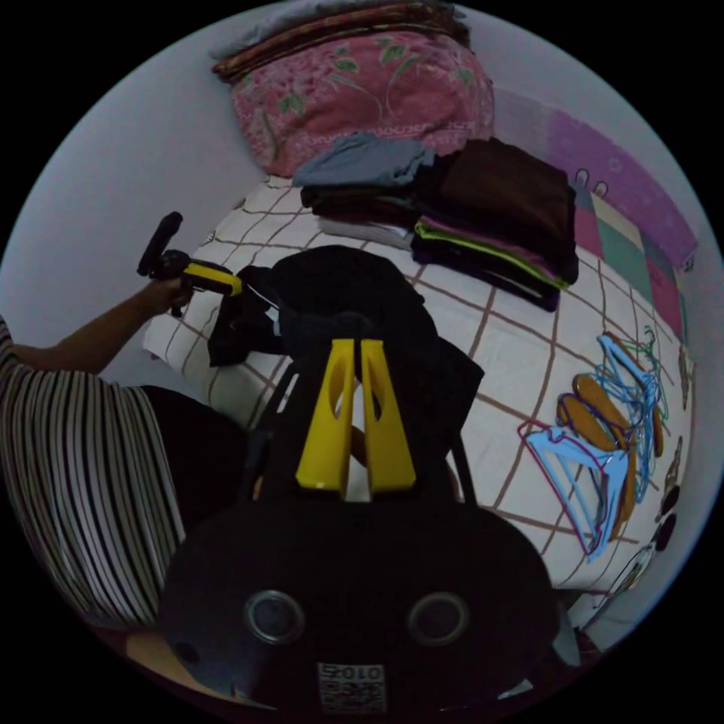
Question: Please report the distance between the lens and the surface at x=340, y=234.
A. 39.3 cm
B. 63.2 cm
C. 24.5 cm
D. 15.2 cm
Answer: B

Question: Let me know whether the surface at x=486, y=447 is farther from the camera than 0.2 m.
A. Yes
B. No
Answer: A

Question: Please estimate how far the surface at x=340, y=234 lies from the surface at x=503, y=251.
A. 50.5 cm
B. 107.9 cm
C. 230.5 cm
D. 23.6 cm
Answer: A

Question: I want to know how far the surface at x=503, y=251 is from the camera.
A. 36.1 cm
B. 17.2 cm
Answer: A

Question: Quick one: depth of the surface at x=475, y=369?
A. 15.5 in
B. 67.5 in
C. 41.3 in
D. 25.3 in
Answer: A

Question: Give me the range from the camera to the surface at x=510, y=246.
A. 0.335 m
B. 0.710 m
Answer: A

